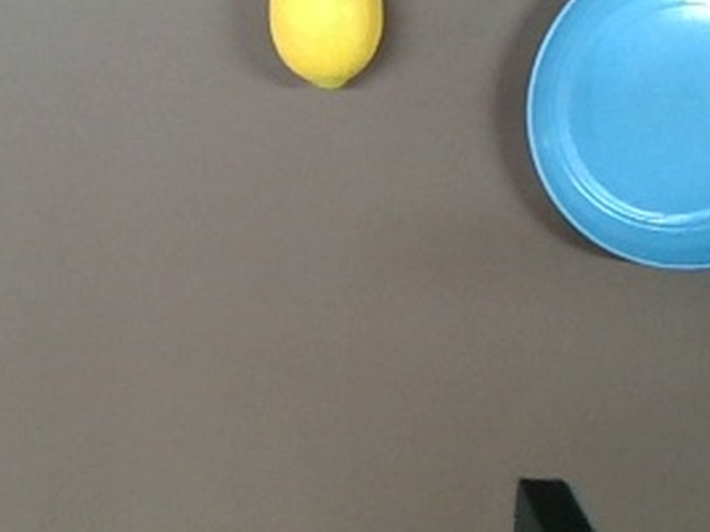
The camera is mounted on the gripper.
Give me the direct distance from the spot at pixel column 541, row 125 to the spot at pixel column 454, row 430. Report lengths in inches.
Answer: 8 in.
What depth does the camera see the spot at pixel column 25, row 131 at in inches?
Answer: 24 in.
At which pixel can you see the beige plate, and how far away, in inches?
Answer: Can't see any beige plate.
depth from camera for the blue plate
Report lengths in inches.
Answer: 25 in.
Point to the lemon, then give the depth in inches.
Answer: column 329, row 9, 22 in
